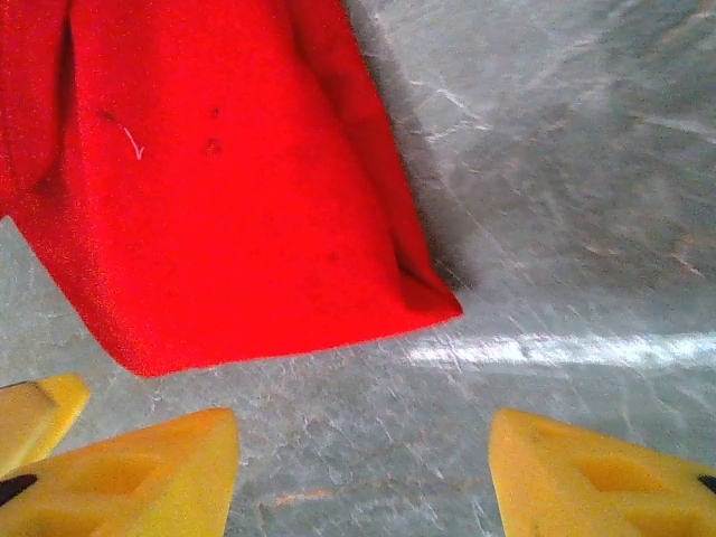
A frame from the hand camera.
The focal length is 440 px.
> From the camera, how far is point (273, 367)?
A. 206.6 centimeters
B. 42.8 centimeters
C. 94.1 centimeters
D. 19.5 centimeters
D
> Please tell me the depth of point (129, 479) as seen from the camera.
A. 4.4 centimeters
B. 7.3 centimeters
B
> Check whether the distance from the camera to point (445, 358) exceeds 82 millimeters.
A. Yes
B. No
A
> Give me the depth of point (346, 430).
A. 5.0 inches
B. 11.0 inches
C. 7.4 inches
C
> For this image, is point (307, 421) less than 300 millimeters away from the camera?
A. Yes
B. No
A
